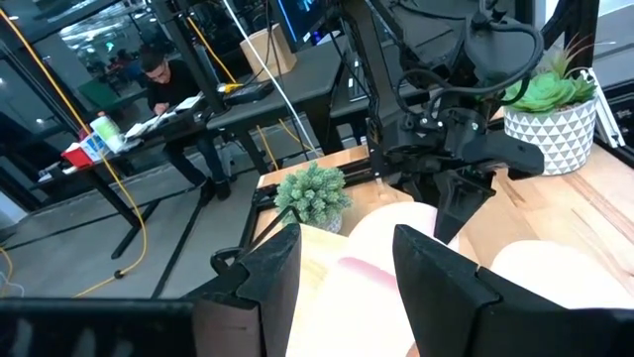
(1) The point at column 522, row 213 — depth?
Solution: It's roughly 534 mm from the lens.
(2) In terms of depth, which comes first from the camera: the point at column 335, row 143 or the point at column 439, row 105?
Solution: The point at column 439, row 105 is closer to the camera.
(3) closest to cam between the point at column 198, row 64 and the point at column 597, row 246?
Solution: It's the point at column 597, row 246.
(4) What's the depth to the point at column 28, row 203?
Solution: Estimated at 4315 mm.
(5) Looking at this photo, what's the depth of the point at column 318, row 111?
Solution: The camera is 1008 mm from the point at column 318, row 111.
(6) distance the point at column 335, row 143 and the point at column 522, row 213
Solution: Estimated: 638 mm.
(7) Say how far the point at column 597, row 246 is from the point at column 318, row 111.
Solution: Roughly 755 mm in a straight line.
